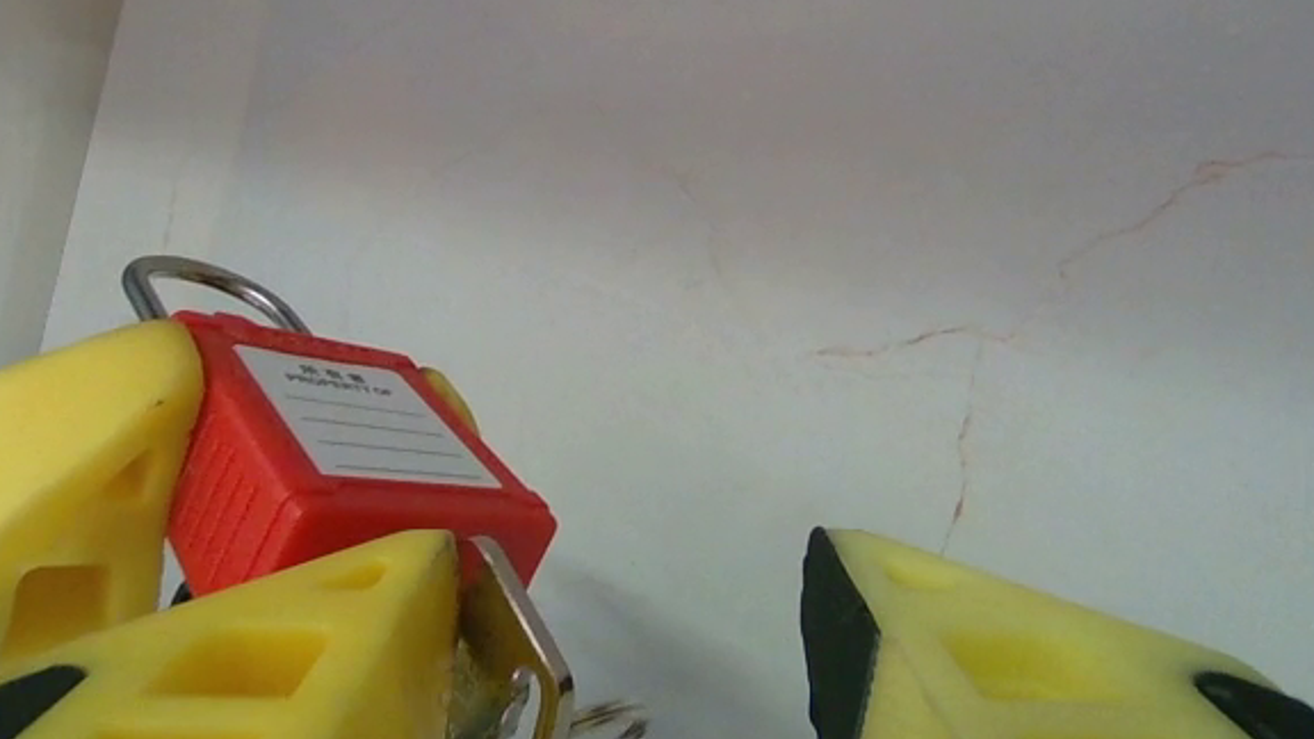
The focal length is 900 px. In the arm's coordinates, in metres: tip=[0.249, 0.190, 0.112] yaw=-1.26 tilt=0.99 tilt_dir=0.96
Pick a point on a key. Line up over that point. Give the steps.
Key: at (518, 644)
Where the gripper would land: (1004, 543)
Error right in the image ≈ -0.010 m
Error up in the image ≈ -0.007 m
Image right, in the arm's axes = (cos(yaw), sin(yaw)) = (cos(-1.26), sin(-1.26)) = (0.306, -0.952)
Image up, in the arm's axes = (-sin(yaw), cos(yaw)) = (0.952, 0.306)
Move = error right × image right + error up × image up = -0.010 × (0.306, -0.952) + (-0.007) × (0.952, 0.306) = (-0.010, 0.007) m
New position = tip + move = (0.249, 0.190) + (-0.010, 0.007) = (0.239, 0.197) m
Distance to move = √((-0.010)² + 0.007²) = 0.012 m
Lined up before moving (within 0.02 m)? 0.012 < 0.02, so yes
